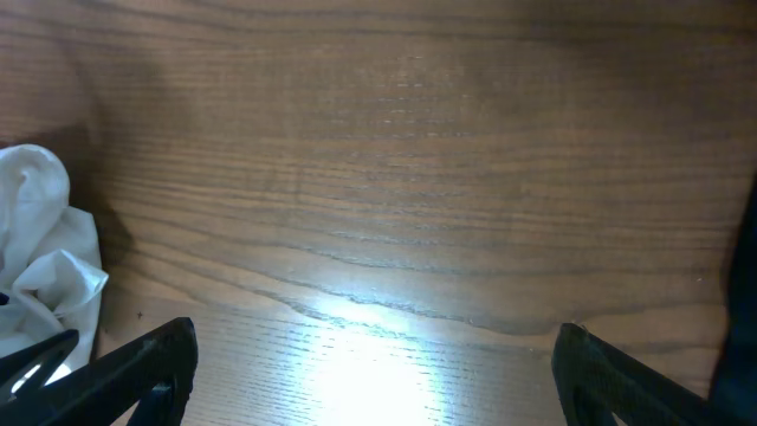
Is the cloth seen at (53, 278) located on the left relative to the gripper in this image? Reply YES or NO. YES.
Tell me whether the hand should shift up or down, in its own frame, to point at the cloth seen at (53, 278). down
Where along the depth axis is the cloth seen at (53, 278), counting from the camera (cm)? 27.8
